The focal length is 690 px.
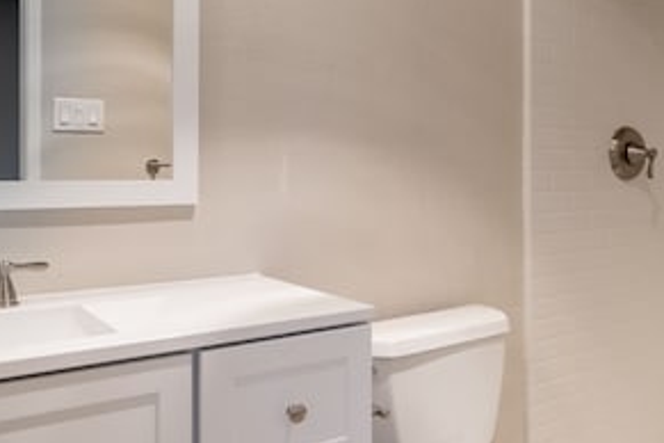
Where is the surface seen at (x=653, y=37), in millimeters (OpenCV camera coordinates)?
(1121, -643, 2220)

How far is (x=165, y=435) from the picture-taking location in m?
1.01

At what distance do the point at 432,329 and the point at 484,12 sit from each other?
0.90m

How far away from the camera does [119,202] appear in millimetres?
1397

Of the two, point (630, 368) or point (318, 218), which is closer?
point (318, 218)

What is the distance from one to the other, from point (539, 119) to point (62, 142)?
1.25 meters

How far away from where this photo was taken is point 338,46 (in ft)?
5.32

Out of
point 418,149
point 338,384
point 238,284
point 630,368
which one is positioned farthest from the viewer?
point 630,368

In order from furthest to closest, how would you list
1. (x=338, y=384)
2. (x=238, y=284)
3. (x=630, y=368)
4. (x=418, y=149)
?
(x=630, y=368)
(x=418, y=149)
(x=238, y=284)
(x=338, y=384)

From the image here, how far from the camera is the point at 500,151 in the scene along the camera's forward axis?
1.90 metres

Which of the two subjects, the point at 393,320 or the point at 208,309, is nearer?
the point at 208,309

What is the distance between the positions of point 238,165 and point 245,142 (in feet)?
0.17

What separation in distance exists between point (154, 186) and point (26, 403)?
0.58m

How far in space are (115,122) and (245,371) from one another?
62cm

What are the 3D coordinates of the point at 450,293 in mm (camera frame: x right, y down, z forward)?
(325, 194, 1829)

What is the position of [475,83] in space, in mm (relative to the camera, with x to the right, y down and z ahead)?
(399, -380, 1842)

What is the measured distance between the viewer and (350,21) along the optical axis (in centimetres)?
164

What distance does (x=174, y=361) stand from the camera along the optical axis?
1.01 metres

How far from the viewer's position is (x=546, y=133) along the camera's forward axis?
1.97 metres

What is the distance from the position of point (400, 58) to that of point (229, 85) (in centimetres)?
46

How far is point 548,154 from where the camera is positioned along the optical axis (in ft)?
6.50

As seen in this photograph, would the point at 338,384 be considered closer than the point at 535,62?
Yes

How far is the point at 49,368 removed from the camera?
931mm
